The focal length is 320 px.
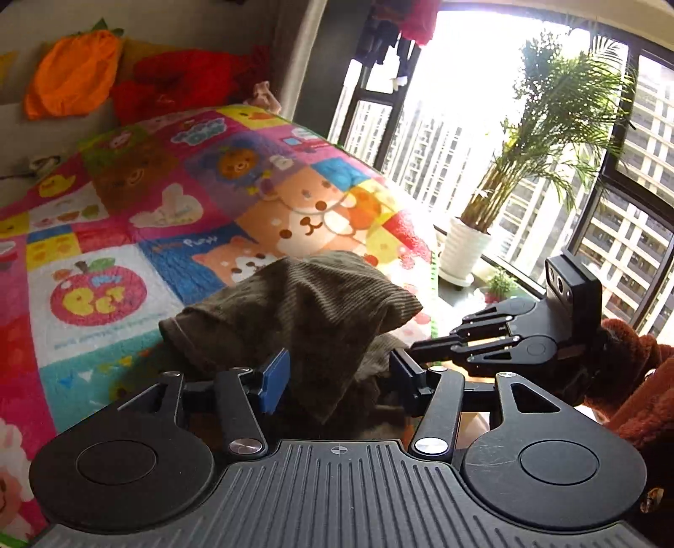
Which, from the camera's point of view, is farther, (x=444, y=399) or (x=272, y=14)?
(x=272, y=14)

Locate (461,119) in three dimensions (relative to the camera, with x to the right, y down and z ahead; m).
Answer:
(1.009, -1.324, 2.236)

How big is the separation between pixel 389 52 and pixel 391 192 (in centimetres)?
243.0

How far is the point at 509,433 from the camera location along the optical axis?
6.1 cm

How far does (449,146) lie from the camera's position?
2406 millimetres

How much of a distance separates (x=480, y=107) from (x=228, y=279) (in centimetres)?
248.6

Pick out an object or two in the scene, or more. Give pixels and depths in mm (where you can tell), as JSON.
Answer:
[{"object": "potted palm", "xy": [468, 249], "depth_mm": 1929}, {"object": "garment", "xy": [303, 312]}, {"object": "blanket", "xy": [127, 219]}]

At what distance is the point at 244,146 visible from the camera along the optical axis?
24.19 inches

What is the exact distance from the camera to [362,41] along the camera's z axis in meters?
1.930

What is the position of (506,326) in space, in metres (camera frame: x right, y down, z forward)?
(0.167, 0.046, 0.280)

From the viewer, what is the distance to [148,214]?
531 millimetres

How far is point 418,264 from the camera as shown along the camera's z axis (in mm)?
547

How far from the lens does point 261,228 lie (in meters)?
0.552

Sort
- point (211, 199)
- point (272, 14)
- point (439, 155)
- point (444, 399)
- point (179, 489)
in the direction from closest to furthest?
point (179, 489)
point (444, 399)
point (211, 199)
point (272, 14)
point (439, 155)

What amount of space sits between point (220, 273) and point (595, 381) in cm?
47.6

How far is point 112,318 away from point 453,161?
2.649 metres

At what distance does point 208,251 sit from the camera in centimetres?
46.2

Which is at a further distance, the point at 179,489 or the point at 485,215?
the point at 485,215
